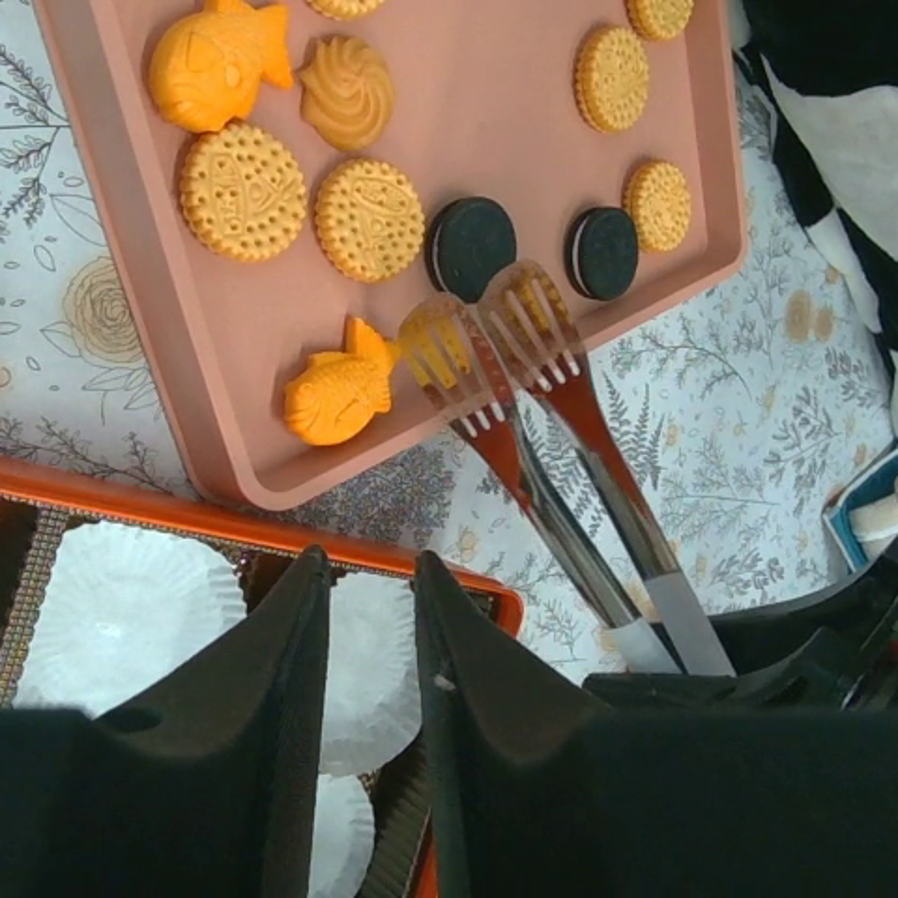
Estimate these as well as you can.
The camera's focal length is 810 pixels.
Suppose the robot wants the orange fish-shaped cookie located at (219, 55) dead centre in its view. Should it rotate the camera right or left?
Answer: Left
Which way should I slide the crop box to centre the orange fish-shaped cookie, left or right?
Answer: Left
